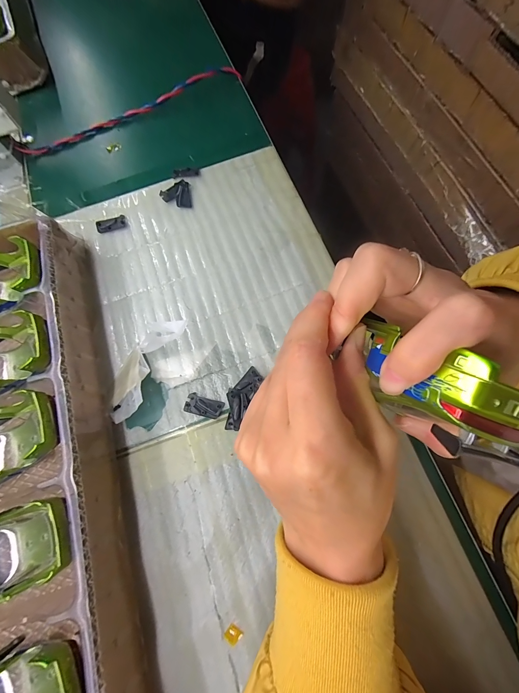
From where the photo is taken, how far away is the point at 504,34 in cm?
34.2

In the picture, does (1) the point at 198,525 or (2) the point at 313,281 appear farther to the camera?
(2) the point at 313,281

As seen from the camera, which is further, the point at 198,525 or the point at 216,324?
the point at 216,324

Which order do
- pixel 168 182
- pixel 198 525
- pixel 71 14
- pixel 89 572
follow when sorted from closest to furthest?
pixel 89 572 < pixel 198 525 < pixel 168 182 < pixel 71 14

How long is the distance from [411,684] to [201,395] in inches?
8.59

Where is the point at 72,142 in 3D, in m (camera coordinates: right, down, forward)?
(-0.242, -0.263, 0.371)

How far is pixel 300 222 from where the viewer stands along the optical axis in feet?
1.03

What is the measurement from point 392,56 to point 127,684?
2.845ft

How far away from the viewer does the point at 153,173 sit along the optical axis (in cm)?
35.3

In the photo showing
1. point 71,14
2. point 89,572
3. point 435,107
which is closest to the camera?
point 89,572

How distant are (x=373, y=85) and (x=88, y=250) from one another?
2.076 ft

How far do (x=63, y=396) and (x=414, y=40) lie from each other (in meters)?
0.70

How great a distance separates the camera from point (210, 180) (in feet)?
1.10

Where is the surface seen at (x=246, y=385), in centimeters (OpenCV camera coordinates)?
(-1.2, 3.5, 26.4)

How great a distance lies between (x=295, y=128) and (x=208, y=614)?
51.93 inches

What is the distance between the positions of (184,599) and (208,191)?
0.39 m

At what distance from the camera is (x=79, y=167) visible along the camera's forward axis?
1.244 feet

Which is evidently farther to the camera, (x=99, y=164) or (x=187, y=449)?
(x=99, y=164)

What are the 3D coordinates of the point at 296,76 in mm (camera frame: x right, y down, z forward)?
(110, -795, 844)

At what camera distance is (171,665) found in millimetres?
211

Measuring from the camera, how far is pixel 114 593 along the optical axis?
202mm

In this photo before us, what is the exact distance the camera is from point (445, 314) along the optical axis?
92mm

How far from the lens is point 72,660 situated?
0.587 feet
